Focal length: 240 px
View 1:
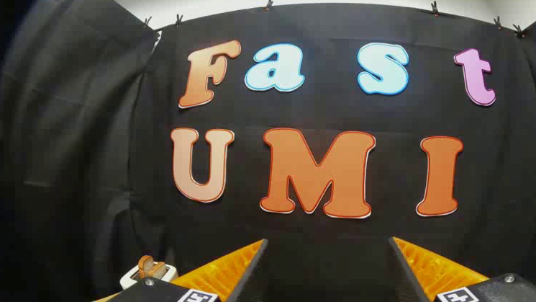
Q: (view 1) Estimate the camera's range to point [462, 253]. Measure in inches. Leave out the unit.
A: 22.3
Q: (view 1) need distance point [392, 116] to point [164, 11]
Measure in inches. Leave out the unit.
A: 64.7
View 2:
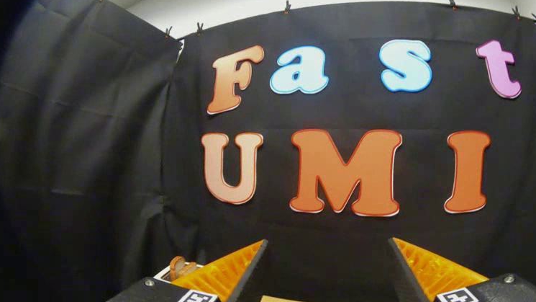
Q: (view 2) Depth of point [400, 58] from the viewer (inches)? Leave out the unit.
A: 29.0
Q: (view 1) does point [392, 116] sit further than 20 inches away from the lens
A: yep
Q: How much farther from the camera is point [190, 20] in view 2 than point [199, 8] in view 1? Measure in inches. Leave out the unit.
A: 7.1
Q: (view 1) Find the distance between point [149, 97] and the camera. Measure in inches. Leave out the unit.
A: 41.9
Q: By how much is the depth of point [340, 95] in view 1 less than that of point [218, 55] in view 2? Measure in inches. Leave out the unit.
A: 12.9
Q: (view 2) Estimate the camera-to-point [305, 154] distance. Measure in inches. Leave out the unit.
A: 32.6
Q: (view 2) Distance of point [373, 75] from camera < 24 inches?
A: nope
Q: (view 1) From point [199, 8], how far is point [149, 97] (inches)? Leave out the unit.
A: 27.6
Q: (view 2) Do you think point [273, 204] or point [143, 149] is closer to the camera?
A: point [273, 204]
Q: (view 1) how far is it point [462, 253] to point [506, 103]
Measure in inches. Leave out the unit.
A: 29.4
